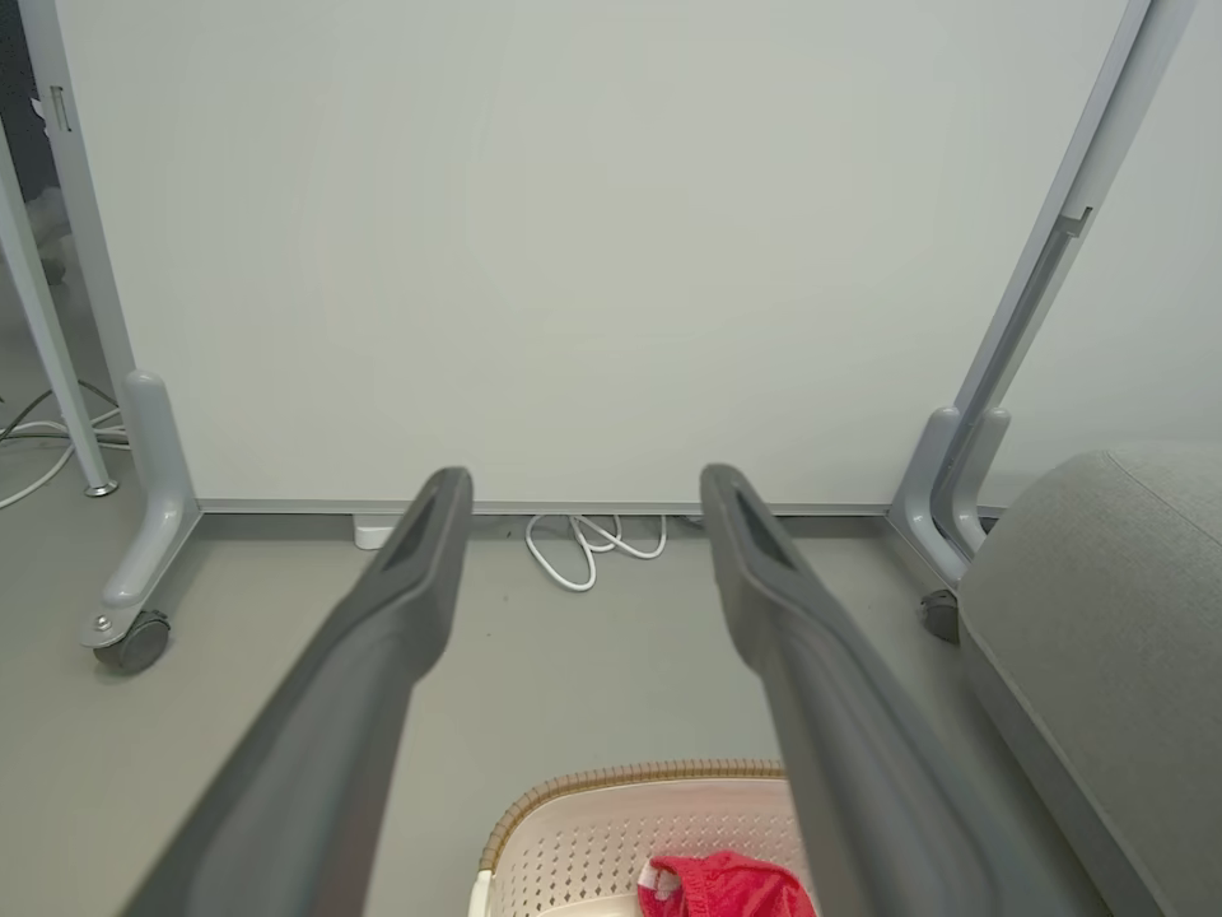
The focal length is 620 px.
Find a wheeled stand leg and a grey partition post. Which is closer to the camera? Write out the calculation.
Wheeled stand leg: pixel (124, 632), depth ≈ 57.9 cm
Grey partition post: pixel (932, 507), depth ≈ 90.3 cm
Comparison: 57.9 < 90.3
Closer: wheeled stand leg
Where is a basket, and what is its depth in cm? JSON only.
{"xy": [603, 819], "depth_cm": 43.4}
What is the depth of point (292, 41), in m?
0.506
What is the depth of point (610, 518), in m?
0.907
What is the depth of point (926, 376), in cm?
77.8
